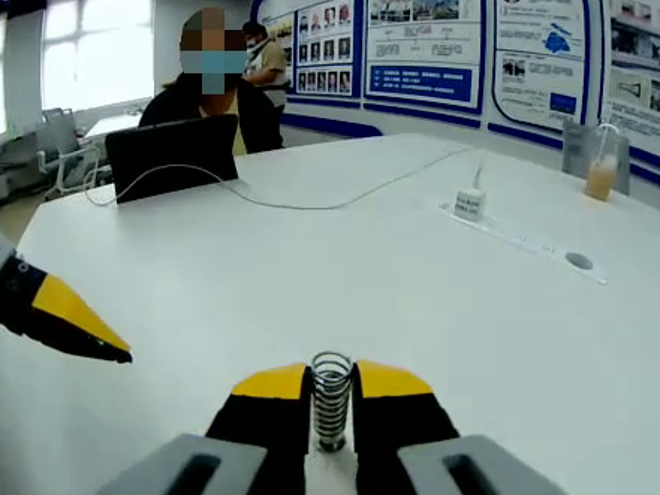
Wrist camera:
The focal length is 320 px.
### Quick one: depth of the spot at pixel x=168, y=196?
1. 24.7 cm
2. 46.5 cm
2. 46.5 cm

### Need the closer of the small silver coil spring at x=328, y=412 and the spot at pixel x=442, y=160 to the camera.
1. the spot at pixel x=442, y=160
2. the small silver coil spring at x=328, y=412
2. the small silver coil spring at x=328, y=412

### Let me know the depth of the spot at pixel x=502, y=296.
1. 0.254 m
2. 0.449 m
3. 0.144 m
1. 0.254 m

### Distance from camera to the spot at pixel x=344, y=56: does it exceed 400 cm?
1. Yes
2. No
2. No

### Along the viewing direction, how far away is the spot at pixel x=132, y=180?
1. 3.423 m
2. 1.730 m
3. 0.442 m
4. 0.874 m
3. 0.442 m

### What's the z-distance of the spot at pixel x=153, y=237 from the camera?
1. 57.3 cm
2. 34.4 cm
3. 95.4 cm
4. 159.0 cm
2. 34.4 cm

